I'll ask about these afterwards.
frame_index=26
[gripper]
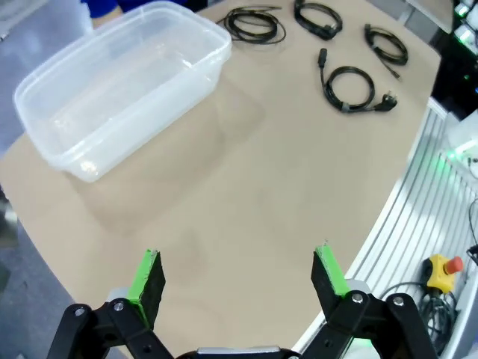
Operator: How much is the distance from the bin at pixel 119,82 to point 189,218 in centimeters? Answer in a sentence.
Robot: The distance is about 29.7 cm.
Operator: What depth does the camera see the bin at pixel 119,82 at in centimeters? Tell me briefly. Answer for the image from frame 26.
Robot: About 45.8 cm.
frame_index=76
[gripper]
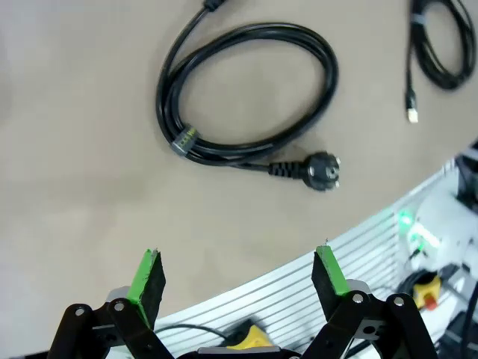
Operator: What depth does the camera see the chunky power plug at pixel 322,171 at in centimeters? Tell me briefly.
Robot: Close to 22.7 cm.
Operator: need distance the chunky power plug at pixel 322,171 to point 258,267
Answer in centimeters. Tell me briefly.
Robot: Close to 12.8 cm.
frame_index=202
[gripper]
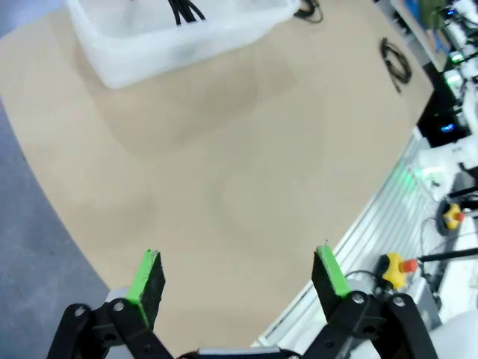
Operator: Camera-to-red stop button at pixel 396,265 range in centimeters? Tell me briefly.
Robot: Roughly 61.2 cm.
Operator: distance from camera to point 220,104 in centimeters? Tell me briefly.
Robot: Estimated at 39.1 cm.
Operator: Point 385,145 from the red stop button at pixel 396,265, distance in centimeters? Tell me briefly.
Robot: ~32.0 cm
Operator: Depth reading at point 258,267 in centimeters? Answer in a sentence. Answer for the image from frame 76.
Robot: The depth is 28.6 cm.
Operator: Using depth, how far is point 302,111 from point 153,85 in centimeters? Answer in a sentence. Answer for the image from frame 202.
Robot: It comes to 25.7 cm.
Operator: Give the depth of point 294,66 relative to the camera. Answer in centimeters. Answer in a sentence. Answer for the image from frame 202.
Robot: I'd estimate 48.2 cm.
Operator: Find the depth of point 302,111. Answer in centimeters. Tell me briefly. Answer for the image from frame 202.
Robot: Approximately 45.9 cm.
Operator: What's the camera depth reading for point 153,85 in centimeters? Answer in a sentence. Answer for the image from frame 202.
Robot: I'd estimate 35.3 cm.
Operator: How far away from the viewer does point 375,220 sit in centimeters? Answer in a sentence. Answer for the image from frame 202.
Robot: It's about 69.9 cm away.
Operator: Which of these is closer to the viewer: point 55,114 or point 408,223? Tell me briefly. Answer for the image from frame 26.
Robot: Point 55,114, I think.
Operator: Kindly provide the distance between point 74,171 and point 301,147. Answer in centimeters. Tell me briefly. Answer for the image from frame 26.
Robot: Close to 36.5 cm.
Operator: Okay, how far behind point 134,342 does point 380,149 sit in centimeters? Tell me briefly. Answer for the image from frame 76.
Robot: 19.9 cm farther.
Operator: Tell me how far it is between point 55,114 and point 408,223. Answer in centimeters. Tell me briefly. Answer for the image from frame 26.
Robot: About 82.6 cm, straight-line.
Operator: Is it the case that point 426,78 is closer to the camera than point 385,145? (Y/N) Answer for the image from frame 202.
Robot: N
